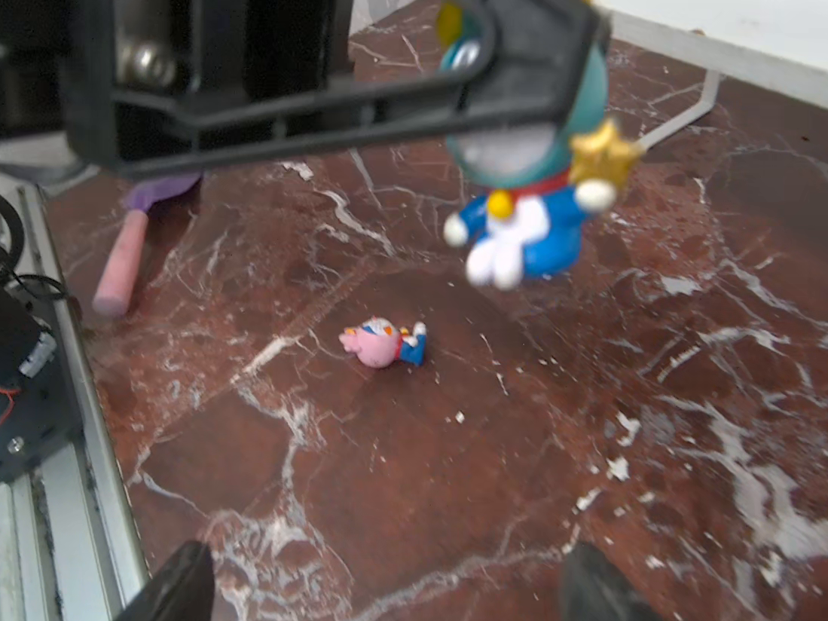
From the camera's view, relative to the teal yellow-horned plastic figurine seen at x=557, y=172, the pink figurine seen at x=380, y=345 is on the left.
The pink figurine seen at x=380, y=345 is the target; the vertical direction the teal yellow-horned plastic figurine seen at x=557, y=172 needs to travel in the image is down.
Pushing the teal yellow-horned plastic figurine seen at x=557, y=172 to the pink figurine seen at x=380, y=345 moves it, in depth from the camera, farther
